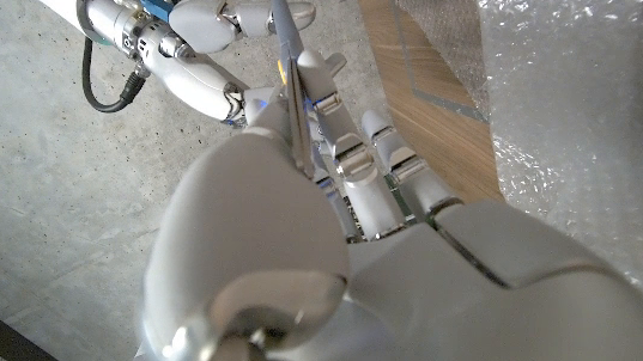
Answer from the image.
Prompt: does the point at <614, 169> sit further than 50 cm away from the lens
Reply YES or NO.
Response: NO

Prompt: Depth ordering question: the point at <363, 59> in front of the point at <490, 139> relative to the camera? Reply YES or NO.
Response: NO

Prompt: How far off is the point at <131, 329> from whoever took this picture (centimeters)? Round it. Tell me briefly.
Response: Measured from the camera, the point at <131, 329> is 102 cm away.

Prompt: Please tell me the depth of the point at <540, 40> as seen from the camera. In centimeters, please. Round it. Tell me briefly.
Response: From the lens, the point at <540, 40> is about 19 cm away.

Prompt: How far does the camera sit from the point at <616, 193> (centimeters)? Round it. Tell me briefly.
Response: The depth of the point at <616, 193> is 18 cm.

Prompt: For this image, determine the depth of the point at <357, 66>. In centimeters, please. Round it. Tell me briefly.
Response: The point at <357, 66> appears at a camera distance of 75 cm.

Prompt: How much distance lies between the point at <614, 169> and the point at <131, 329>, point to point (centimeters)? Round it. Tell me briefly.
Response: The straight-line distance between the point at <614, 169> and the point at <131, 329> is 137 cm.

